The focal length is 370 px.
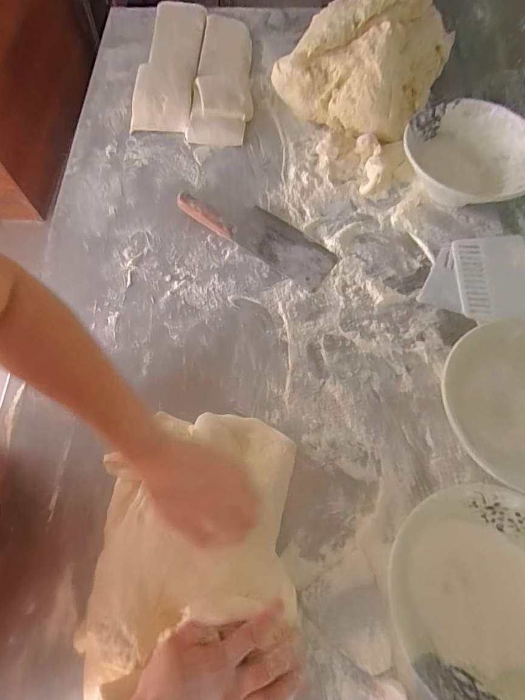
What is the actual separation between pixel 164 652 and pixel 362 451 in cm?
32.5

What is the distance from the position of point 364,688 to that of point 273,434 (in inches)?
11.59

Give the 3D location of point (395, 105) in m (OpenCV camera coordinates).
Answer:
(0.227, -0.424, 0.665)

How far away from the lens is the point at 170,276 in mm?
600

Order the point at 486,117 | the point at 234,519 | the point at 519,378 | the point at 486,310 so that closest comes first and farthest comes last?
the point at 234,519 < the point at 519,378 < the point at 486,310 < the point at 486,117

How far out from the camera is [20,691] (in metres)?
0.386

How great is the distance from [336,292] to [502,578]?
1.386ft

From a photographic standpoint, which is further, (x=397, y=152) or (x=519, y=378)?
(x=397, y=152)

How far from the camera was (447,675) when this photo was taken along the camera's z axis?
0.375 m

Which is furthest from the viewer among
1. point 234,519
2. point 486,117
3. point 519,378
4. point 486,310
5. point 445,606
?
point 486,117

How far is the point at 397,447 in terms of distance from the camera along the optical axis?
20.39 inches

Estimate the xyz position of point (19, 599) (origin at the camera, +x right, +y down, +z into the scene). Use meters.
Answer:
(-0.295, 0.303, 0.418)

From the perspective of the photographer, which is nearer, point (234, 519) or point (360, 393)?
point (234, 519)

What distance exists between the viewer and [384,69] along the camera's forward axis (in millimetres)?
654

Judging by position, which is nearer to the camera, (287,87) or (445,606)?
(445,606)

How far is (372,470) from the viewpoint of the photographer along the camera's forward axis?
19.92 inches

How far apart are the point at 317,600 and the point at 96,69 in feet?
3.452

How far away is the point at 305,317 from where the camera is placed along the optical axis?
0.590 m

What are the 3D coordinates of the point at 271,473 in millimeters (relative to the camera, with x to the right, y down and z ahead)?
(10, 154, 457)

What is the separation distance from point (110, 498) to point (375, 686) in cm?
36.9

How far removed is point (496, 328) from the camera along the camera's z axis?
0.514m

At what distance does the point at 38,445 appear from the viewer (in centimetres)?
49.2
